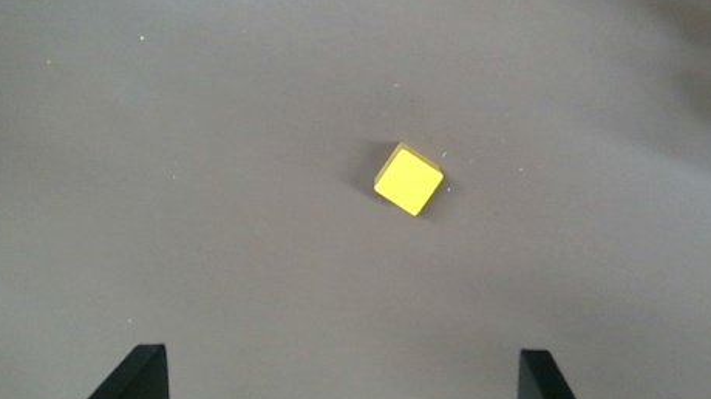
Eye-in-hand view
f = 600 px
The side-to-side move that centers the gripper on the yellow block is 0.036m right.
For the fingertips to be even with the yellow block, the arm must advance 0.416m.
